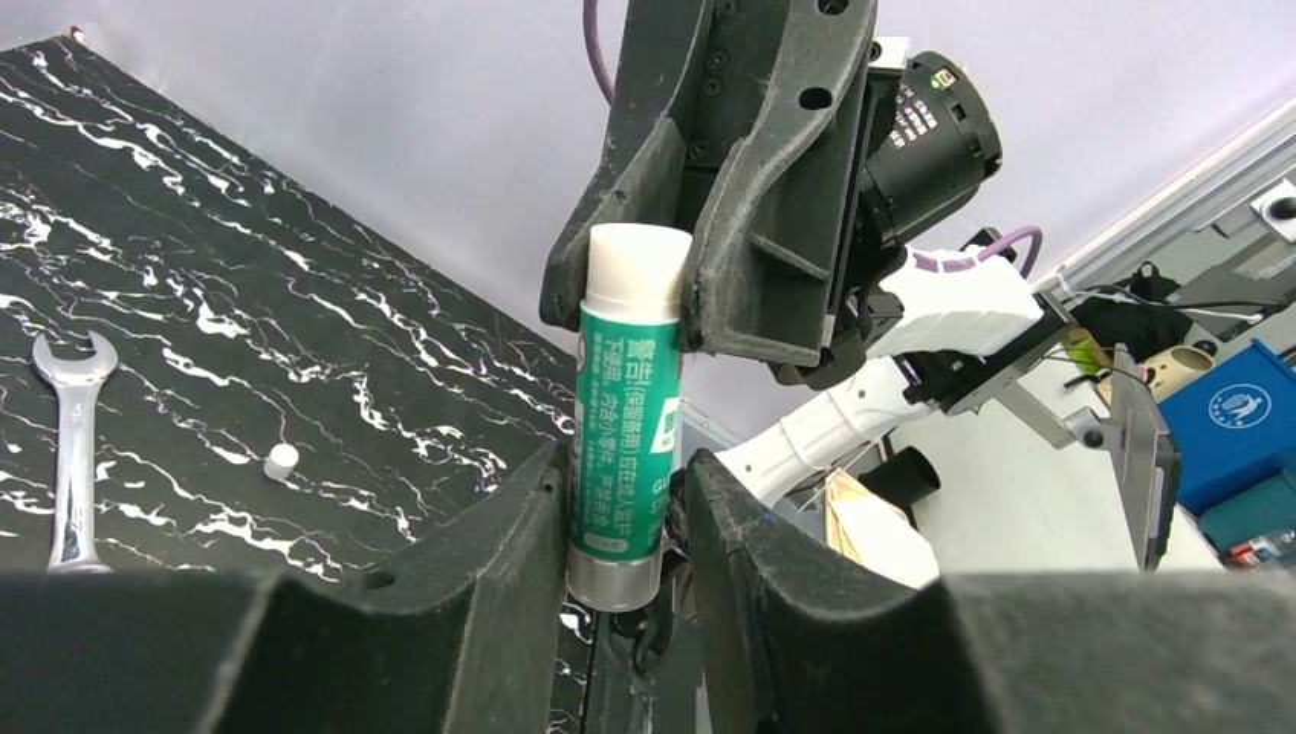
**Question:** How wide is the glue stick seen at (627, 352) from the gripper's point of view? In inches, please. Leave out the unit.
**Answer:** 0.7

